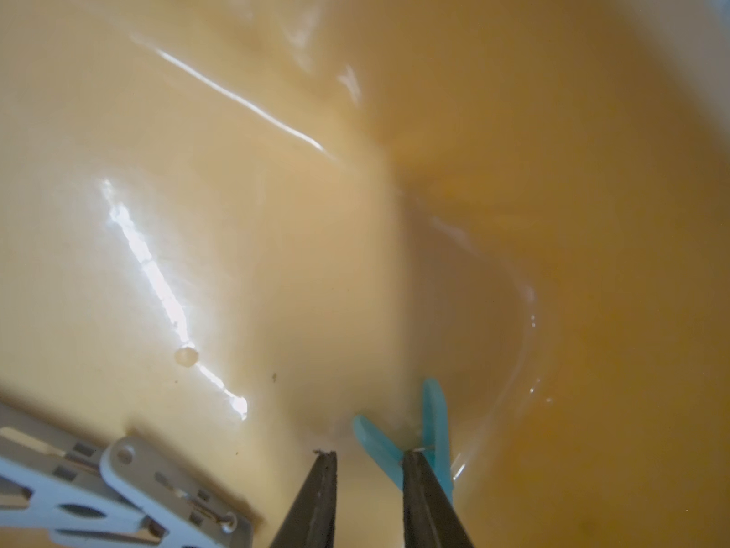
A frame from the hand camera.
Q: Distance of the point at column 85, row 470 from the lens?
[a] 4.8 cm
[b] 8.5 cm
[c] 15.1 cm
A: [b]
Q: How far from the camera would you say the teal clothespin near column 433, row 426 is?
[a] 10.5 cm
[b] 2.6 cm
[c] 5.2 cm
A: [a]
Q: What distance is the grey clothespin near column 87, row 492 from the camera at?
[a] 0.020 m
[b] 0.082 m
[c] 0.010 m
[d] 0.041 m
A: [b]
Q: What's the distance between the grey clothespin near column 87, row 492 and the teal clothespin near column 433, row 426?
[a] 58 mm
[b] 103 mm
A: [b]
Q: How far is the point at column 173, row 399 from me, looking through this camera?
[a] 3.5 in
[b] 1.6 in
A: [a]
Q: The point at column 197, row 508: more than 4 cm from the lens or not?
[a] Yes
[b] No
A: [a]
